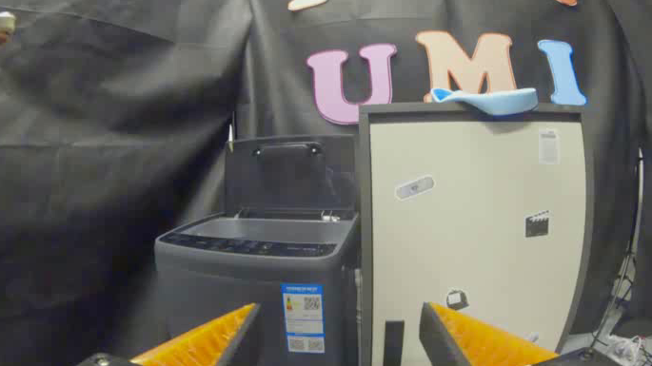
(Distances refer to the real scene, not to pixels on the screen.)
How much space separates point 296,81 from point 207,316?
882 mm

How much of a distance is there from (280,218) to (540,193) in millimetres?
574

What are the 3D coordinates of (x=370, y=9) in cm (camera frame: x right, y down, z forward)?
(14.8, -71.3, 95.0)

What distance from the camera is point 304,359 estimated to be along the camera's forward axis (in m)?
0.405

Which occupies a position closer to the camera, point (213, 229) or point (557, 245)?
point (557, 245)

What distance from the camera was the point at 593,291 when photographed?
754 mm

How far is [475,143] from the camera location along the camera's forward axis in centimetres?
39.5

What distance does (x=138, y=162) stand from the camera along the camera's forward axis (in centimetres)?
64.0

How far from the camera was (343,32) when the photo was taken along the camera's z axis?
38.47 inches

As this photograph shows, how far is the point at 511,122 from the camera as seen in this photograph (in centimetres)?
38.5

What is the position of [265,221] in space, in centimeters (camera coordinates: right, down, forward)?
(-13.8, 9.8, 69.2)

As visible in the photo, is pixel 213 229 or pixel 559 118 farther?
pixel 213 229

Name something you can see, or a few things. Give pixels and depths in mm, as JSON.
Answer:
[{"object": "tall cream cabinet", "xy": [474, 258], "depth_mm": 395}, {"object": "dark grey top-loading washing machine", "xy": [227, 281], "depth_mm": 441}]

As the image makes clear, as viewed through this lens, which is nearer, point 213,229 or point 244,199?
point 213,229

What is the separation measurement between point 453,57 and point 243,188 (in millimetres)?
791

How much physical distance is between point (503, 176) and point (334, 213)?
0.423 metres

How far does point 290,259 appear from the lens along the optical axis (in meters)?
0.436

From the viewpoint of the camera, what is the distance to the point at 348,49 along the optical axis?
0.976 meters
